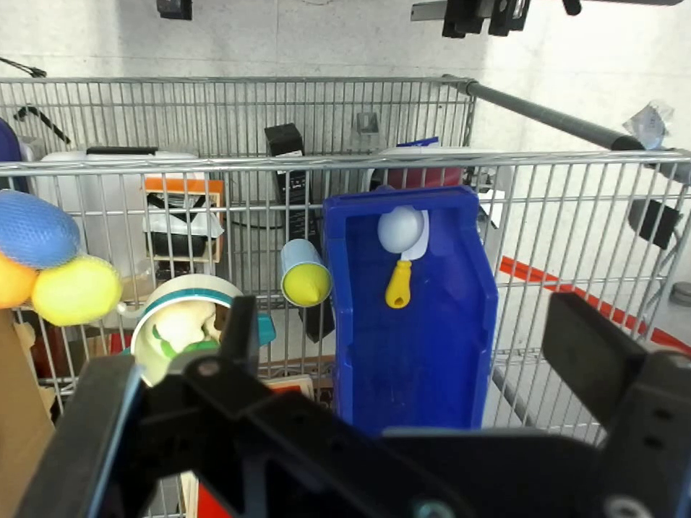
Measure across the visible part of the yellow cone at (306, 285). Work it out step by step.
Real size ≈ 4.0 cm
Edges: (306, 263), (306, 306)
Size in pixels = 306 - 263 = 43 px
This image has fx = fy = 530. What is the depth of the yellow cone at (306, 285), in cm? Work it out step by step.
Depth = focal length × real size / size in pixels = 530 × 4.0 / 43 = 49.3 cm
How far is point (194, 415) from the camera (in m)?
0.111
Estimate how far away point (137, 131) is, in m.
1.133
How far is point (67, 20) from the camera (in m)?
1.061
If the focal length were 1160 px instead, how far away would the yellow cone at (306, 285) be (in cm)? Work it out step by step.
Depth = focal length × real size / size in pixels = 1160 × 4.0 / 43 = 107.9 cm
